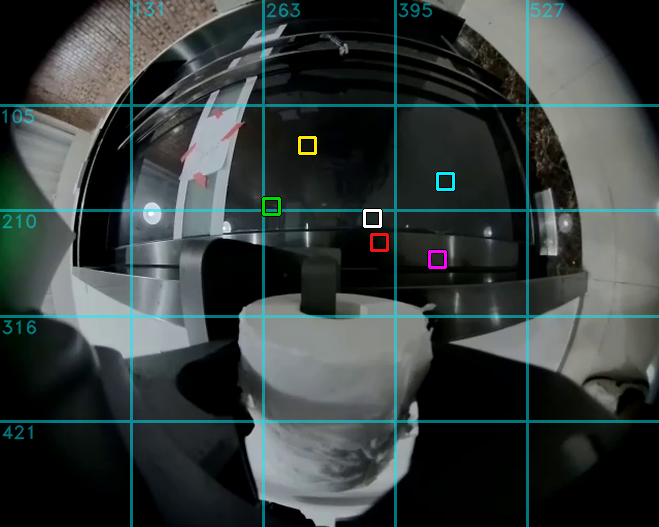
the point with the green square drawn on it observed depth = 392 mm
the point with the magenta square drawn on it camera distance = 342 mm
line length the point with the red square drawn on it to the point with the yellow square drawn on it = 339 mm
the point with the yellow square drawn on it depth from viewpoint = 379 mm
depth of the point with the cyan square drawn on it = 351 mm
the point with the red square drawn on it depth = 362 mm
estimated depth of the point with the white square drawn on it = 370 mm
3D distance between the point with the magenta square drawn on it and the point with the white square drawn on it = 193 mm
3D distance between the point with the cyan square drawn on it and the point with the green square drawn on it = 491 mm
